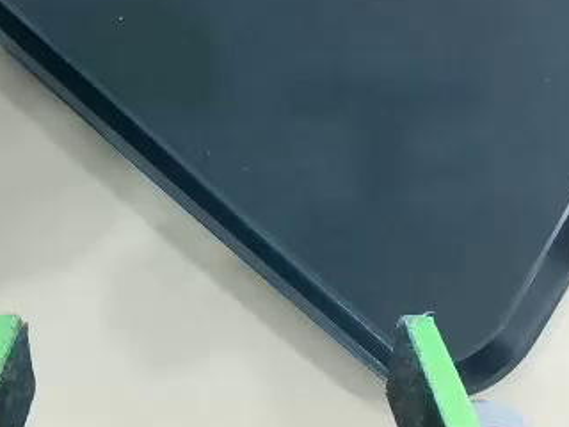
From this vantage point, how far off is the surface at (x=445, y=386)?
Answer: ~11.2 centimeters
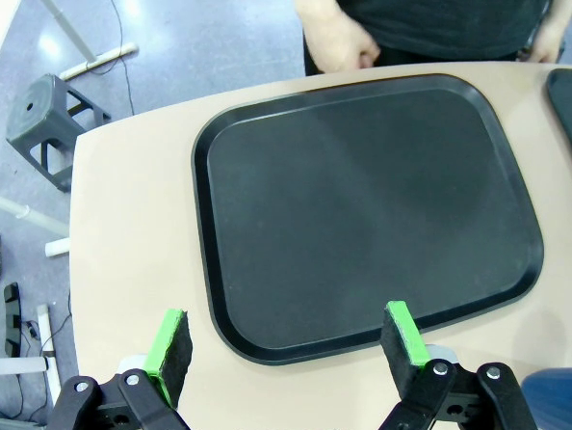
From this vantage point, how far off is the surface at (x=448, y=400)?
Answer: ~8.7 centimeters
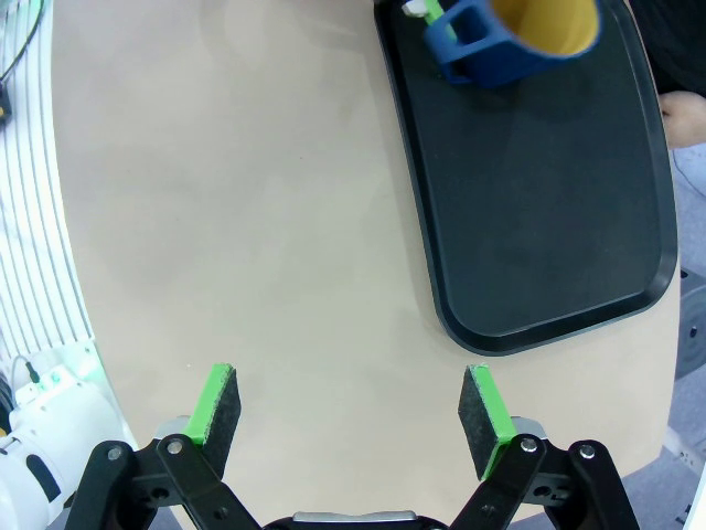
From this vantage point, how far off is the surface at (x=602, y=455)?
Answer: ~8.1 centimeters
